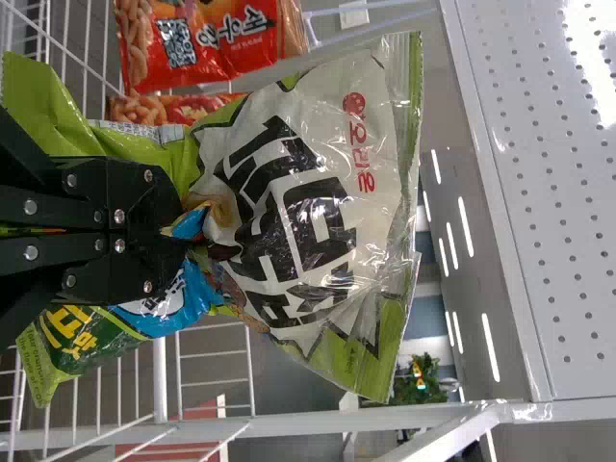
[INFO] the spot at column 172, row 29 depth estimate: 15.8 inches
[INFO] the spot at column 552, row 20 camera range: 14.6 inches
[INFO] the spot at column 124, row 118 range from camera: 14.0 inches
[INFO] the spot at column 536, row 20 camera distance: 14.7 inches
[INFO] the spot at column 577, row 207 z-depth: 13.0 inches
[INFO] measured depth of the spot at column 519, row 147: 13.8 inches
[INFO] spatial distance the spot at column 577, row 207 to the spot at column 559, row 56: 6.0 inches
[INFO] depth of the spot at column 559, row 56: 14.2 inches
